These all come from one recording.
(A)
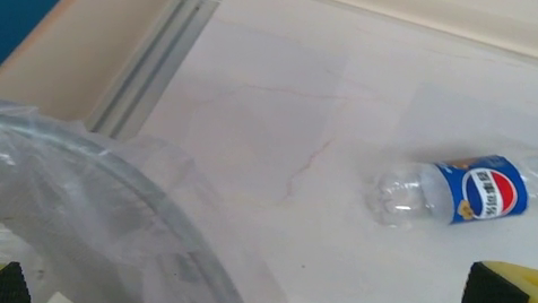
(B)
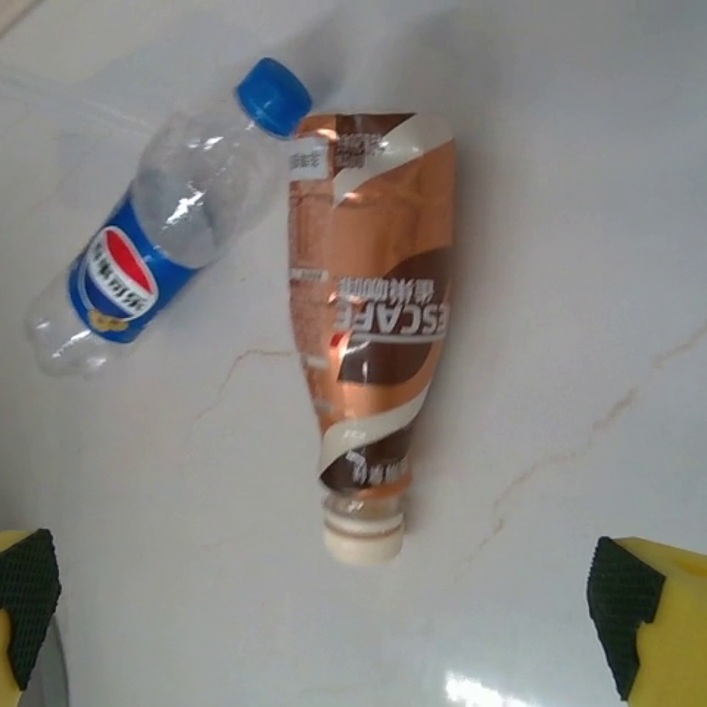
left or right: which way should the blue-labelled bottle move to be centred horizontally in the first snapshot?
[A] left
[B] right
A
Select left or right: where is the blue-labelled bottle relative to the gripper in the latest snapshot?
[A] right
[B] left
B
